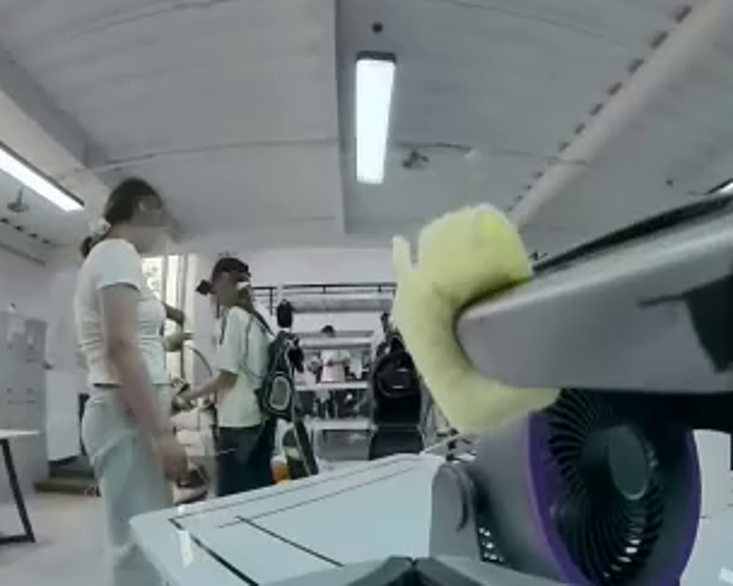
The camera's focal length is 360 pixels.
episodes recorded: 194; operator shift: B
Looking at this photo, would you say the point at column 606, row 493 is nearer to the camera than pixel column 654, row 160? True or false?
true

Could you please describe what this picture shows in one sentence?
The picture shows a workshop-like room where a grey arm-like part touches a soft yellow item near a purple-rimmed fan on a pale table, with people standing in the background.

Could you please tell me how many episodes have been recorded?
194 episodes have been recorded.

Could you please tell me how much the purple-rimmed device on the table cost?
I'm sorry, but I can't tell its price from a photo.

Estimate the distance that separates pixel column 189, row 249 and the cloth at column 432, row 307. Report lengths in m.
4.75

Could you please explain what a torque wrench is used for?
A torque wrench is used to tighten a bolt or nut to a specific torque.

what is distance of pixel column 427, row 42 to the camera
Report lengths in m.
2.04

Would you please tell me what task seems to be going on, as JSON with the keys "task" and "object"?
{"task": "holding or moving a soft item above a table", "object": "soft yellow item"}

